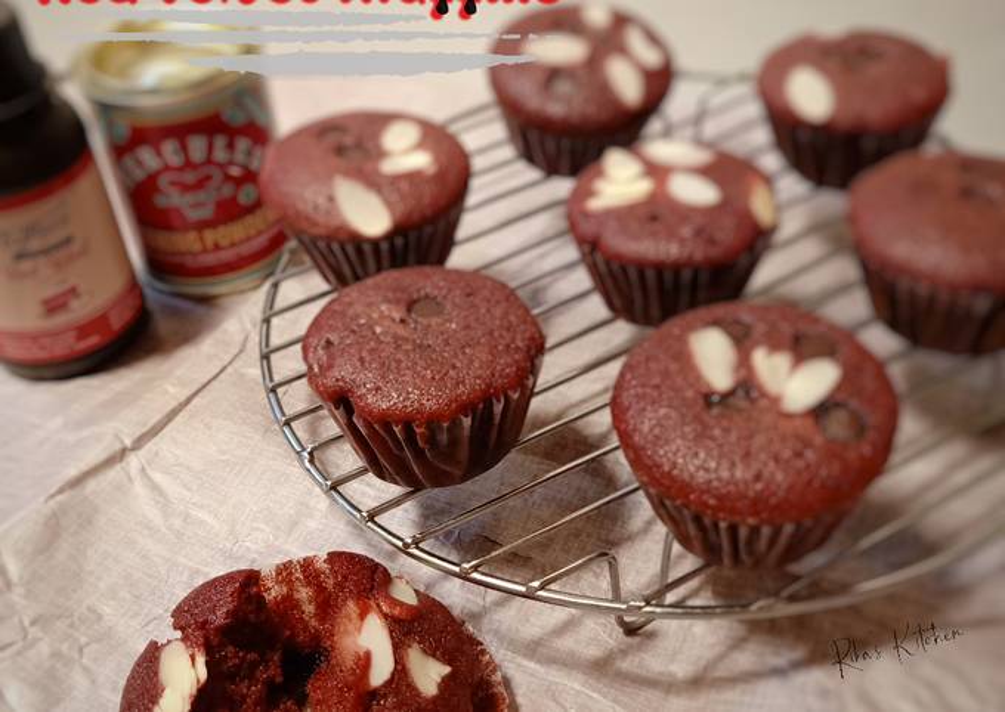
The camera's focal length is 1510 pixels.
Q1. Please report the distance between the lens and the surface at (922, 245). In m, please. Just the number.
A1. 0.452

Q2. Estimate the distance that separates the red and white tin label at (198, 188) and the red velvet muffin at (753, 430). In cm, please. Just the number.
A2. 20.2

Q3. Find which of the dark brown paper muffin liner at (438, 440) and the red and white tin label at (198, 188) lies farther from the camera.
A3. red and white tin label

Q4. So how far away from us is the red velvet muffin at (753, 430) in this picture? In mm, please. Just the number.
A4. 389

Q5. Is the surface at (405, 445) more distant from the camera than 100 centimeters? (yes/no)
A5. no

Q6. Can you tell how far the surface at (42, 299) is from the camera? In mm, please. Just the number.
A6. 459

